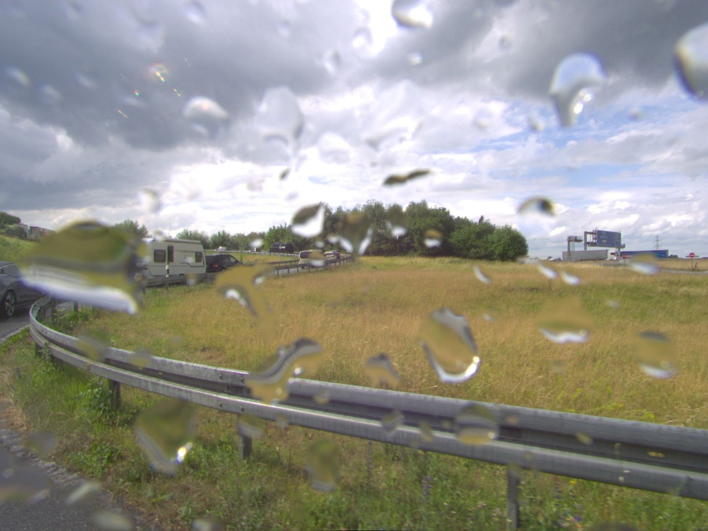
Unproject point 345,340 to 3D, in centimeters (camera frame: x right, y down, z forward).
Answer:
(-19, 160, 963)

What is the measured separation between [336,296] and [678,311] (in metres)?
15.3

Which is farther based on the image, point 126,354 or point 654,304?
point 654,304

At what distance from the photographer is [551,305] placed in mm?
20310

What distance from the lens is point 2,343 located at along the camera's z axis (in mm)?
8399

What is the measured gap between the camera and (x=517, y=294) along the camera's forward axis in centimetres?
2393

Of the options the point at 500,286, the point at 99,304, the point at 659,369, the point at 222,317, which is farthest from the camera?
the point at 500,286

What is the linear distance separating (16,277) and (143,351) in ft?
23.1

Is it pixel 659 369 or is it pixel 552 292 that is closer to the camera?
pixel 659 369

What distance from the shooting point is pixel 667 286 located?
1000 inches

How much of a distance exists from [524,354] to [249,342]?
564 cm

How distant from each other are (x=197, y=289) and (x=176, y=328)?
1041cm

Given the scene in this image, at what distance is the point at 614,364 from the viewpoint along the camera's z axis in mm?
8088

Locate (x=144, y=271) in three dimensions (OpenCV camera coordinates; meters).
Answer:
(-11.31, 0.30, 23.63)

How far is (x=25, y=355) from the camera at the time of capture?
6956 millimetres

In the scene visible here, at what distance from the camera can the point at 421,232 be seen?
7981cm

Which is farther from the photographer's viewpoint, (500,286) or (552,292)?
(500,286)

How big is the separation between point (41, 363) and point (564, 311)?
61.7 ft

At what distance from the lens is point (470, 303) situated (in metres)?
21.7

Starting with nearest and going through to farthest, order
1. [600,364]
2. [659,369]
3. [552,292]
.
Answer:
1. [659,369]
2. [600,364]
3. [552,292]

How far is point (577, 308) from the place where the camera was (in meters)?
19.8

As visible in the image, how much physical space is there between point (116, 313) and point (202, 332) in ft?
16.4

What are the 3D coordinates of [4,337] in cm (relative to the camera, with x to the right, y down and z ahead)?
(-732, 146, 917)
